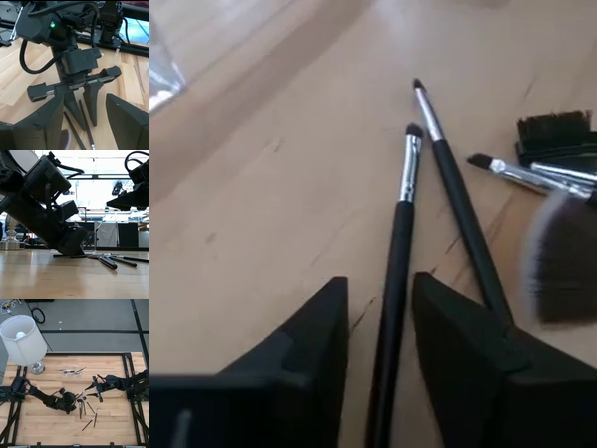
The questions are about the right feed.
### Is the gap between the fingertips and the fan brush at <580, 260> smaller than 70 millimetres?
yes

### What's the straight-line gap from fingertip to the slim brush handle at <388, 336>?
1.3 centimetres

